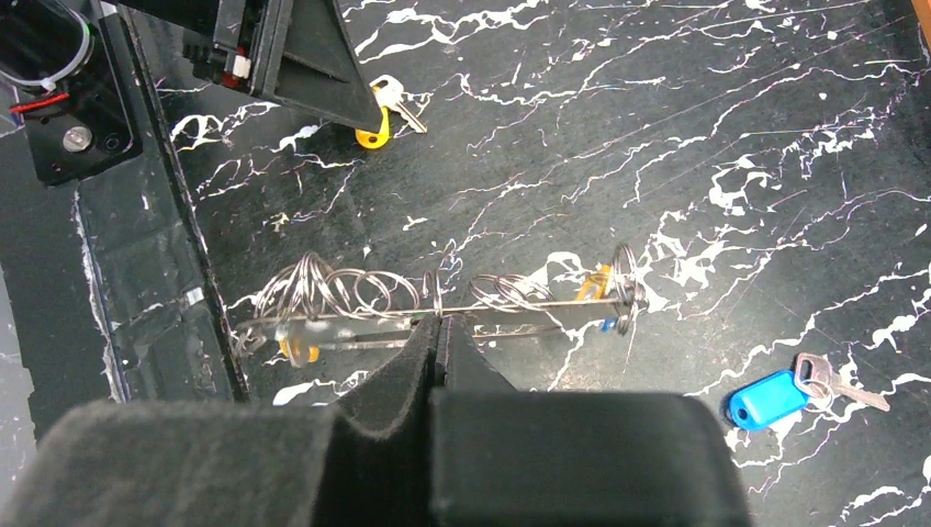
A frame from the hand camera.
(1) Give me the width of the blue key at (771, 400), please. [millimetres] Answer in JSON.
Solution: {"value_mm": 22}
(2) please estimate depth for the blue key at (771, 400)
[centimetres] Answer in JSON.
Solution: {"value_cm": 26.2}
